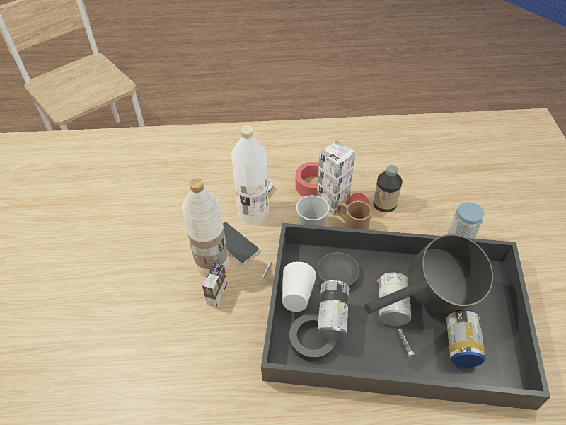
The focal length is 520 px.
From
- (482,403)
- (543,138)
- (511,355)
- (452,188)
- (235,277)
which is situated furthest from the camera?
(543,138)

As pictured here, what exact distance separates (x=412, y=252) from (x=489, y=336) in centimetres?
28.2

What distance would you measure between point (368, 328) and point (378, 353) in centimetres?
6.6

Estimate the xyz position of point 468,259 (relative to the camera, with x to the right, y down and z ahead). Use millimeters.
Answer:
(454, 115, 1266)

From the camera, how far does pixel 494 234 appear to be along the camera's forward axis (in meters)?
1.43

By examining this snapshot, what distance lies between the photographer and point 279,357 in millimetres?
1200

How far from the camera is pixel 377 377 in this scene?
1093mm

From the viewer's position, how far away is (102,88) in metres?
2.59

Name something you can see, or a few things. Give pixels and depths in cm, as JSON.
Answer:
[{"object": "box", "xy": [335, 174], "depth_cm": 135.8}, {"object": "cup", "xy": [297, 285], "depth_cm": 122.2}, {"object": "can", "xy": [399, 309], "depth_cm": 119.5}, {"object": "bottle", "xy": [388, 190], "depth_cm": 141.3}]

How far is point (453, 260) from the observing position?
129.0 cm

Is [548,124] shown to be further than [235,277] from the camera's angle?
Yes

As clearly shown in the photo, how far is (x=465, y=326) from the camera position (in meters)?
1.17

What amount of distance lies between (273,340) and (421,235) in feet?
1.52

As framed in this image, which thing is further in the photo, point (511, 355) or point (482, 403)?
point (511, 355)

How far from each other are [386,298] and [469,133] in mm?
839

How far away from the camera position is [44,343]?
4.038 feet

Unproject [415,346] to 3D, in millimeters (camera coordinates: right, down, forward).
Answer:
(311, 314, 1214)

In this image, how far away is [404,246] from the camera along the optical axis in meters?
1.37
